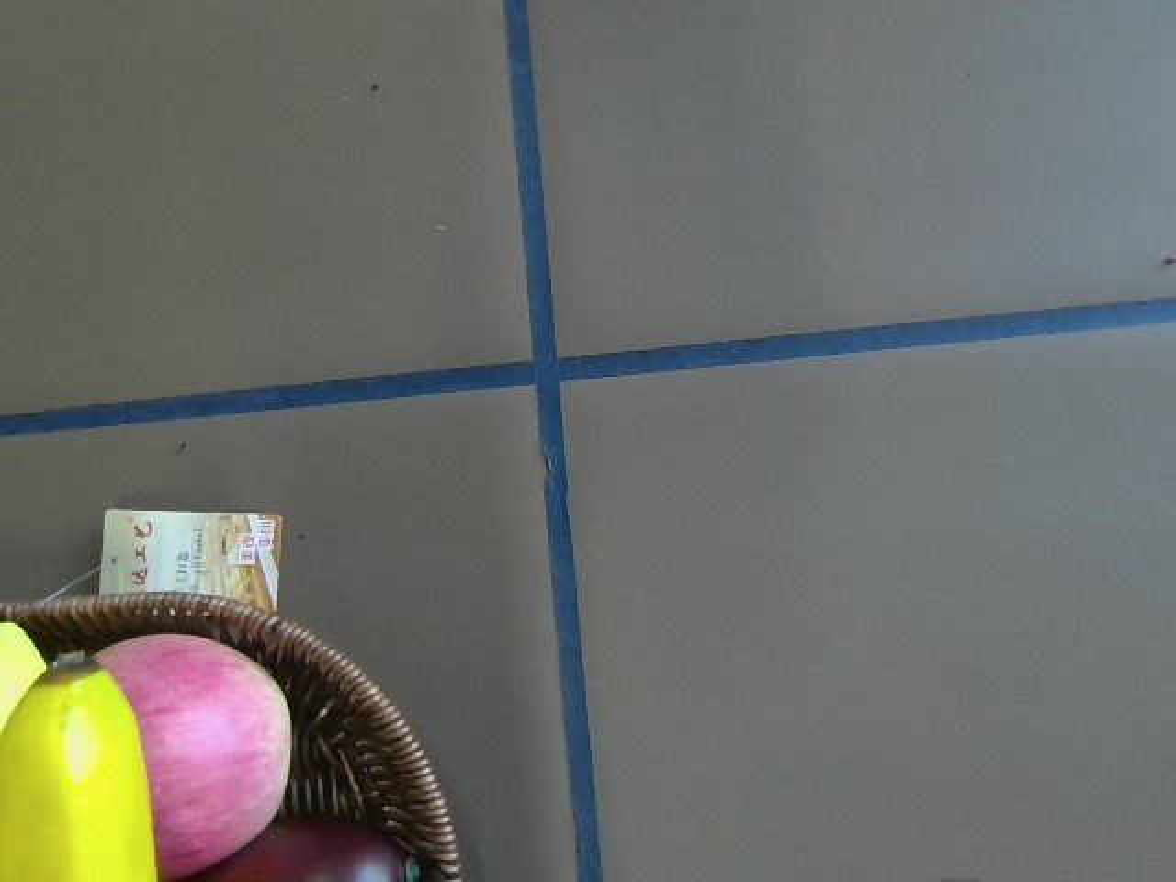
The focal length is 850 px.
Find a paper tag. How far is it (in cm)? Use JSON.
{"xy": [203, 552], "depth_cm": 35.3}
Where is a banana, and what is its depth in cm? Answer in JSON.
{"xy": [76, 803], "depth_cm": 23.4}
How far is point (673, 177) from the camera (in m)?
0.358
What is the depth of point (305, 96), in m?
0.368
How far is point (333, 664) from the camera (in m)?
0.312
